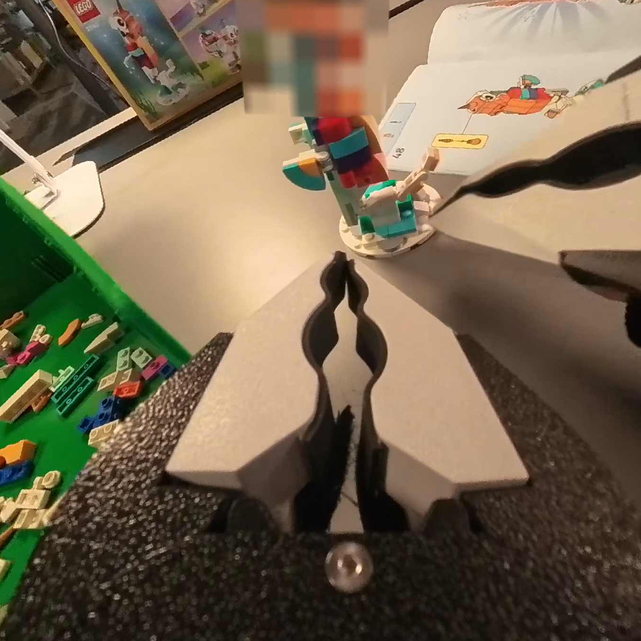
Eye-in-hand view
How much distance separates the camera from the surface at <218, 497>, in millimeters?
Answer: 64 mm
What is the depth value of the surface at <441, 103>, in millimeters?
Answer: 264 mm
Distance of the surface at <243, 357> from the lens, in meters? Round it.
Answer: 0.09 m
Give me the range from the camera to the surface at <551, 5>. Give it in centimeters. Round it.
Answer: 26 cm
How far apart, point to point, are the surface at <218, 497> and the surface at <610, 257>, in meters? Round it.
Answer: 0.10 m
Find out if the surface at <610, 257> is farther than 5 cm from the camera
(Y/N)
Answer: Y
